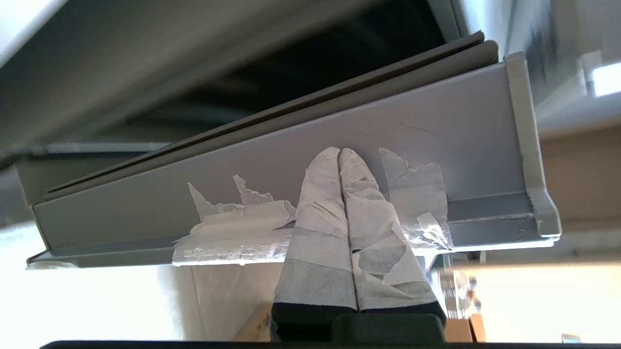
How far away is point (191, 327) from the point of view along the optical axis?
4.220ft

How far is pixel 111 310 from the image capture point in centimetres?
105.7

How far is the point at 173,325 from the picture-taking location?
4.025 ft

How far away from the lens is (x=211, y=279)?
4.647 feet

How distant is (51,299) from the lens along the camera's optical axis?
36.38 inches

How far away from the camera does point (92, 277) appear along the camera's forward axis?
1.03 metres

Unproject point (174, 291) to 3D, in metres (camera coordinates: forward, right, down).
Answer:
(1.263, -0.542, 0.458)

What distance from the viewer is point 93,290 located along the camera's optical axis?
1026mm

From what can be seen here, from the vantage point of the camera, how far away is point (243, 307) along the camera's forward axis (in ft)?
5.02

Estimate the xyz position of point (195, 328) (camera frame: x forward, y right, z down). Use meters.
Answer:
(1.298, -0.474, 0.625)

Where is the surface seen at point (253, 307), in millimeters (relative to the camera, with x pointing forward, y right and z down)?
(1585, -287, 654)

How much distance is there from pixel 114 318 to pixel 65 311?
153 millimetres

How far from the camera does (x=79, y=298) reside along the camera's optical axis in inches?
38.82
